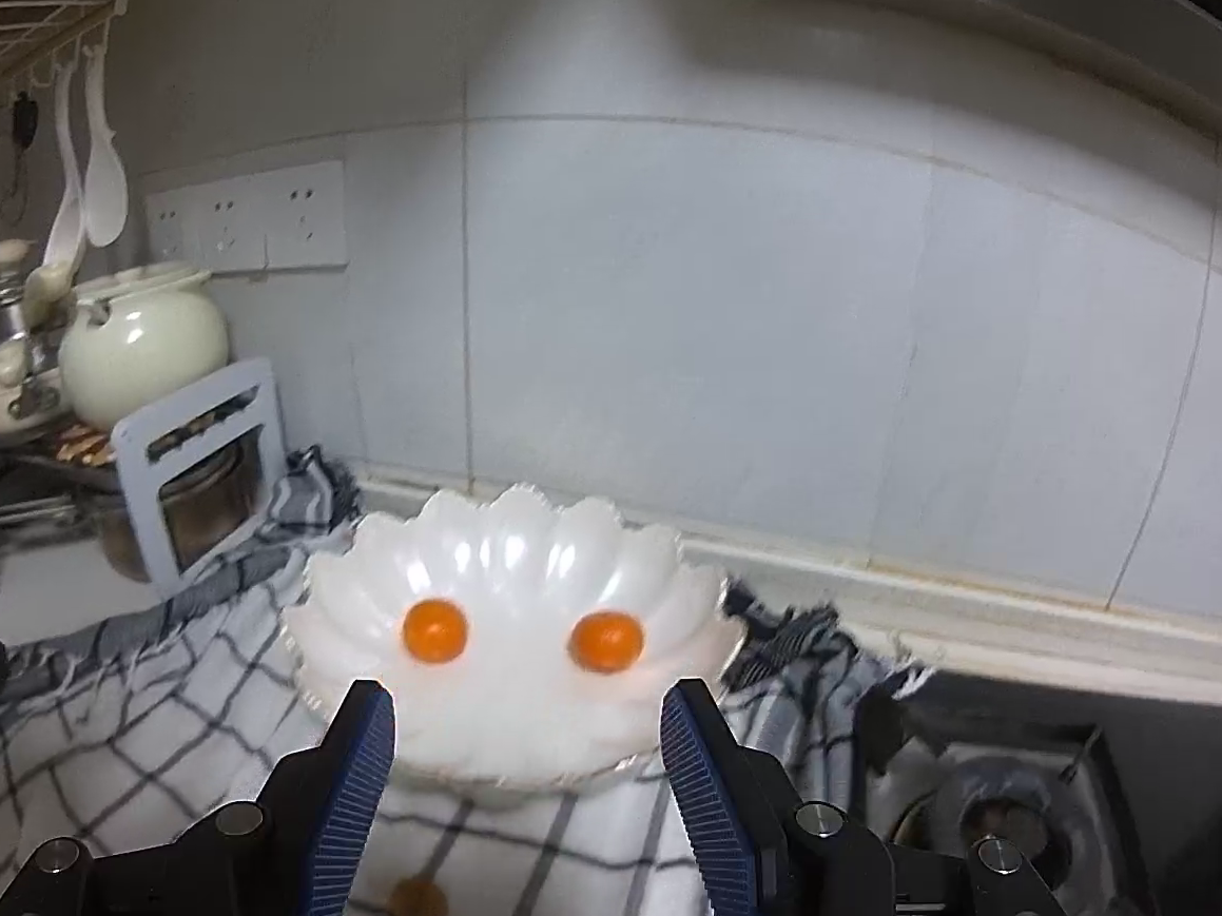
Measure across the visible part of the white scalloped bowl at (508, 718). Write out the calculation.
Actual size ~ 26.8 cm
Edge pixels: (298, 662), (727, 617)
Size in pixels = sqrt((727 - 298)**2 + (662 - 617)**2) = 431 px
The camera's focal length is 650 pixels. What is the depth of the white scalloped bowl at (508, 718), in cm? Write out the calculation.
Depth = focal length * actual size / size in pixels = 650 * 26.8 / 431 = 40.4 cm
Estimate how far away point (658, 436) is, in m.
0.485
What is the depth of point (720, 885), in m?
0.078
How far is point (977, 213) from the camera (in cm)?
32.2
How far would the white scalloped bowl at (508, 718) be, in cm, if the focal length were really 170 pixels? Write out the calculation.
Depth = focal length * actual size / size in pixels = 170 * 26.8 / 431 = 10.6 cm
